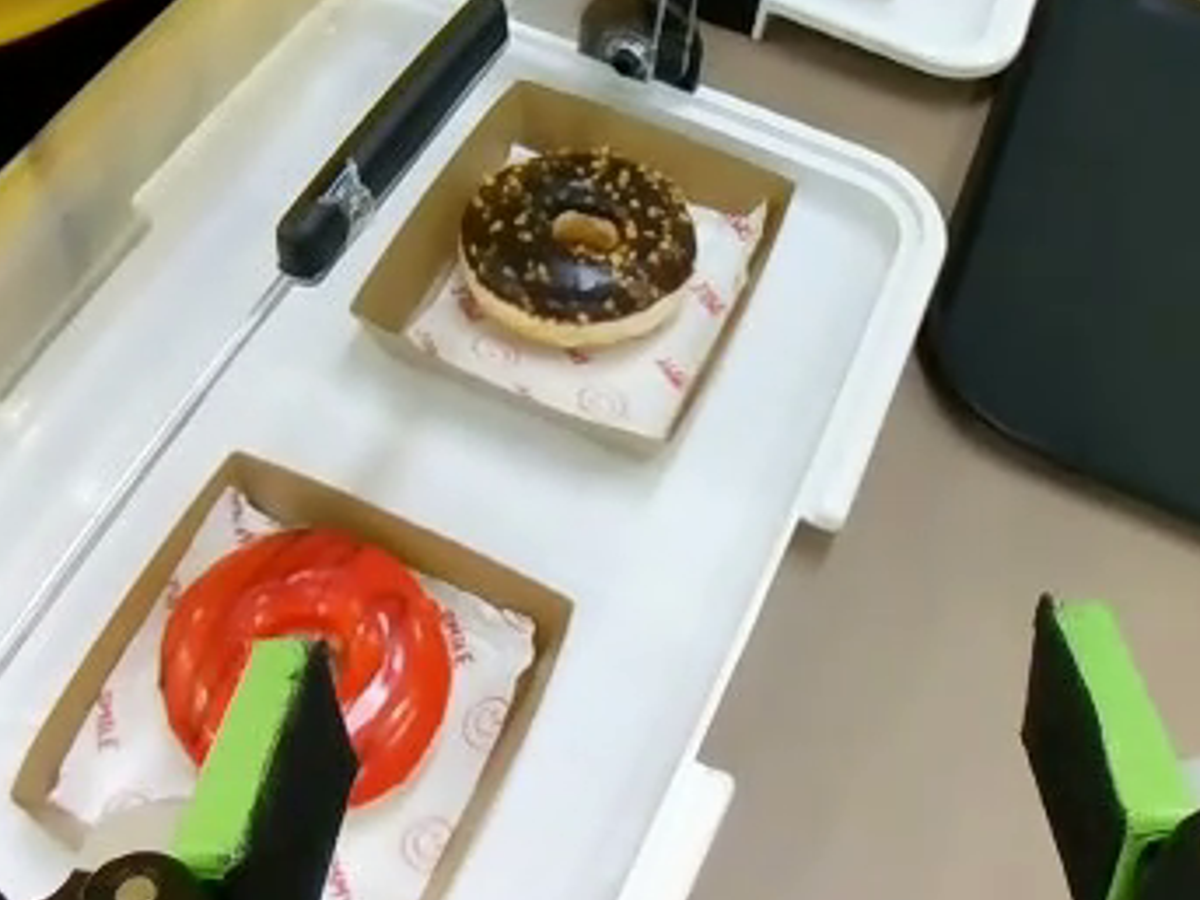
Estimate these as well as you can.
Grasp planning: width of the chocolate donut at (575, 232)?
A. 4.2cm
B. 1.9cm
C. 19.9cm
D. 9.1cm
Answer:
D. 9.1cm
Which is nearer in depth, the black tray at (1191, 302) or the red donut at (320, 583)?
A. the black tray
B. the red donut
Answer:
B. the red donut
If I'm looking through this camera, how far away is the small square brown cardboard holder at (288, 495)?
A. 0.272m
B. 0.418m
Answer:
B. 0.418m
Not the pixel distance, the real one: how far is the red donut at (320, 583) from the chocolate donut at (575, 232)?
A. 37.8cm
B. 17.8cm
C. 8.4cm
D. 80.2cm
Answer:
B. 17.8cm
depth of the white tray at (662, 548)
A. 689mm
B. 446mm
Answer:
B. 446mm
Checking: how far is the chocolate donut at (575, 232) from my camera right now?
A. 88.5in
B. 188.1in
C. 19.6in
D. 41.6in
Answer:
C. 19.6in
